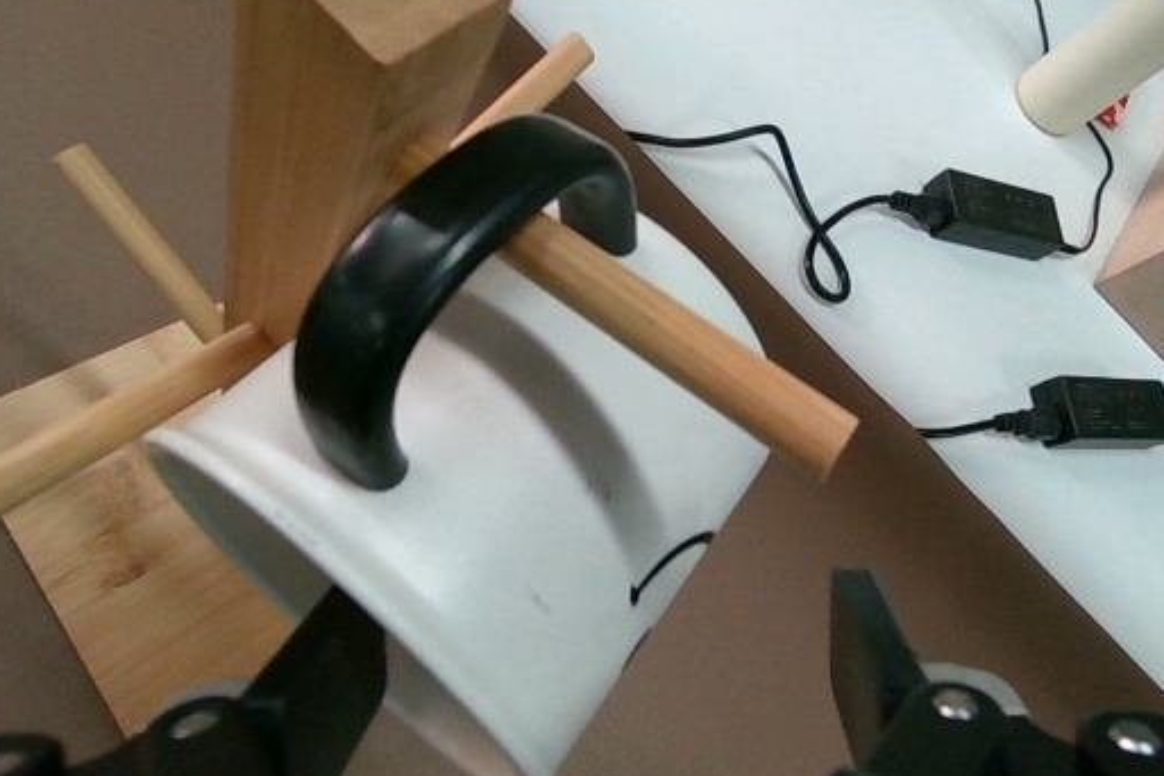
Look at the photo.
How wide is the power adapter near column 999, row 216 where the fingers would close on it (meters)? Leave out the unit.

0.052

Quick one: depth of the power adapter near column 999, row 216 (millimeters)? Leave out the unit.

636

